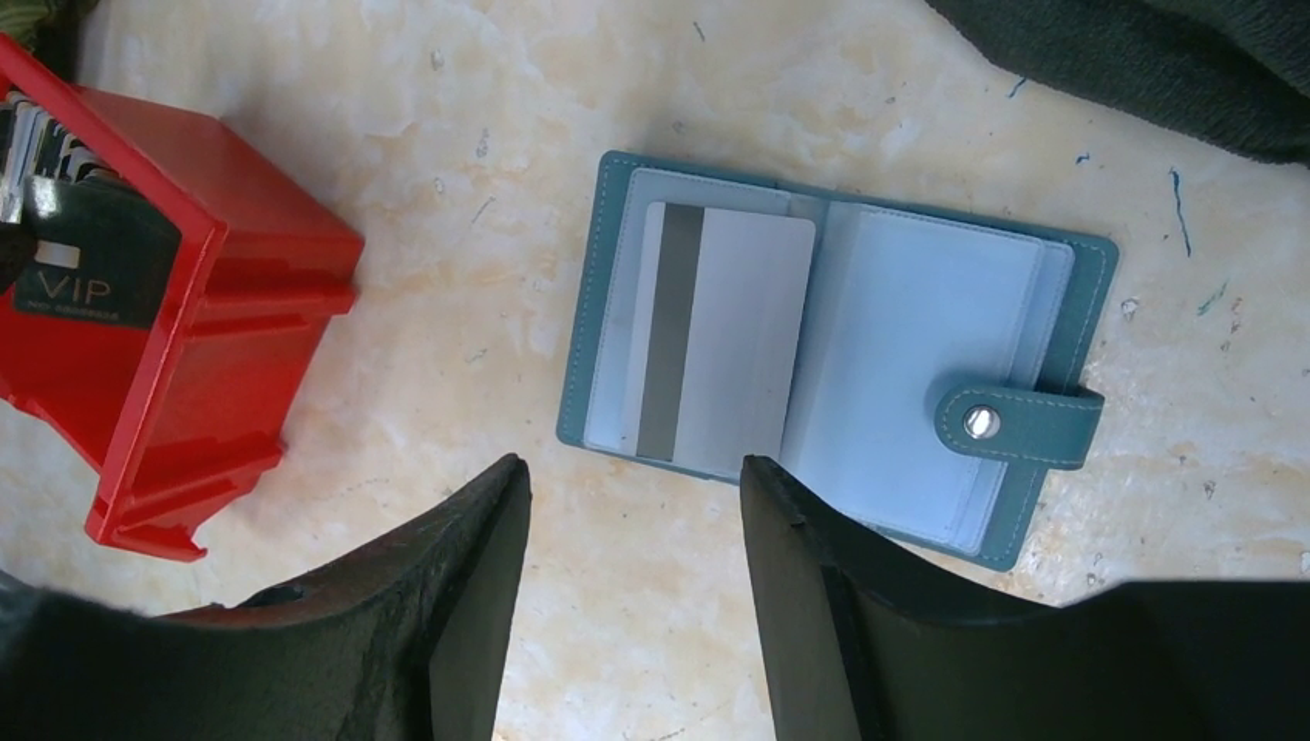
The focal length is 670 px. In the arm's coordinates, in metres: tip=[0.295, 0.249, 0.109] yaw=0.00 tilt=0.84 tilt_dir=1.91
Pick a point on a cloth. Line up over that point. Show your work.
Cloth: at (1193, 62)
Spot straight below the gripper: (726, 416)
Offset right in the picture ≈ 0.111 m
Offset up in the picture ≈ 0.088 m
Picture right, in the arm's axes = (cos(yaw), sin(yaw)) = (cos(0.00), sin(0.00)) = (1.000, 0.000)
Picture up, in the arm's axes = (-sin(yaw), cos(yaw)) = (0.000, 1.000)
Move = offset right · picture right + offset up · picture up = 0.111 · (1.000, 0.000) + 0.088 · (0.000, 1.000) = (0.111, 0.088) m
Goal = tip + move = (0.295, 0.249) + (0.111, 0.088) = (0.406, 0.337) m
Distance to move = √(0.111² + 0.088²) = 0.142 m
Lined up already (within 0.02 m)? 0.142 ≥ 0.02, so no
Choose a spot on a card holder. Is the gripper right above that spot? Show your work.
Card holder: at (952, 297)
Spot straight below the gripper: (726, 416)
Offset right in the picture ≈ 0.068 m
Offset up in the picture ≈ 0.039 m
Picture right, in the arm's axes = (cos(yaw), sin(yaw)) = (cos(0.00), sin(0.00)) = (1.000, 0.000)
Picture up, in the arm's axes = (-sin(yaw), cos(yaw)) = (0.000, 1.000)
Move = offset right · picture right + offset up · picture up = 0.068 · (1.000, 0.000) + 0.039 · (0.000, 1.000) = (0.068, 0.039) m
Goal = tip + move = (0.295, 0.249) + (0.068, 0.039) = (0.363, 0.288) m
Distance to move = √(0.068² + 0.039²) = 0.078 m
Lined up (within 0.02 m)? 0.078 ≥ 0.02, so no
